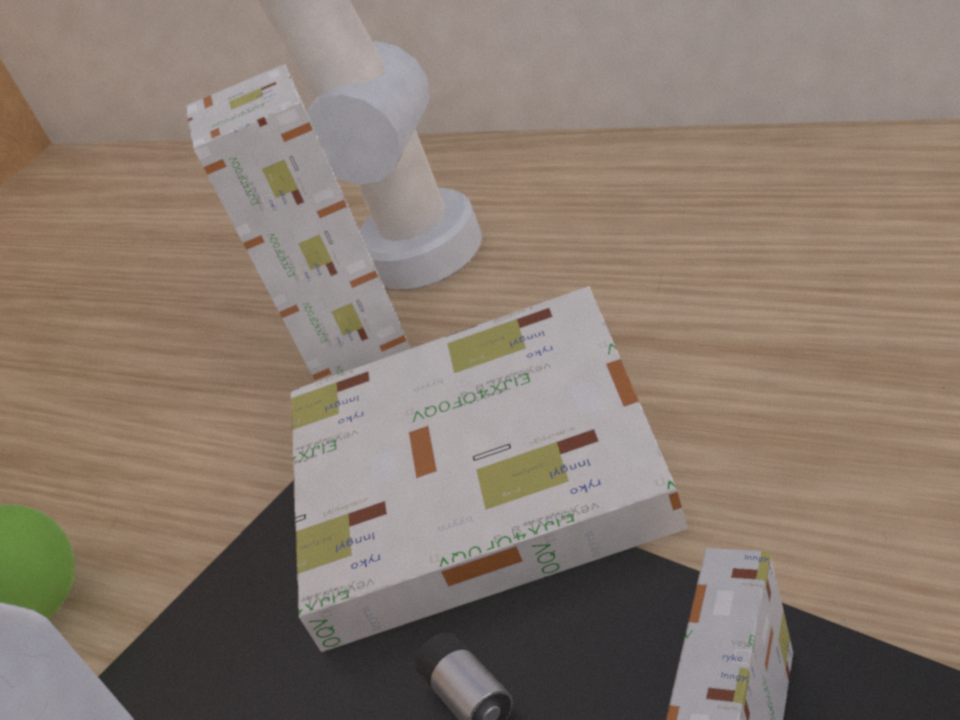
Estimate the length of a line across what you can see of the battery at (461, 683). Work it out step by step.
Physical span ≈ 2.5 cm
Endpoints: (443, 701), (482, 665)
Span in the image = sqrt((482 - 443)^2 + (701 - 665)^2) = 53 px
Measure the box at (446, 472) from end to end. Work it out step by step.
Physical span ≈ 20.9 cm
Endpoints: (296, 524), (640, 406)
Span in the image = sqrt((640 - 296)^2 + (524 - 406)^2) = 364 px
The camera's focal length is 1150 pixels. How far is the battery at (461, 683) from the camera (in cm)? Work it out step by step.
Distance = focal length * physical span / span in the image = 1150 * 2.5 / 53 = 54.2 cm
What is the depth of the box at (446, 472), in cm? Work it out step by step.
Distance = focal length * physical span / span in the image = 1150 * 20.9 / 364 = 66.0 cm
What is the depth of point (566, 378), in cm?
69.0
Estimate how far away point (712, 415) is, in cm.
67.9
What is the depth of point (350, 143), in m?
0.81
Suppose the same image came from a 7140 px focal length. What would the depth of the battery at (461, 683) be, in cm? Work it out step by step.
Distance = focal length * physical span / span in the image = 7140 * 2.5 / 53 = 336.8 cm
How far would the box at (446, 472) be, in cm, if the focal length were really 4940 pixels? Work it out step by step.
Distance = focal length * physical span / span in the image = 4940 * 20.9 / 364 = 283.6 cm
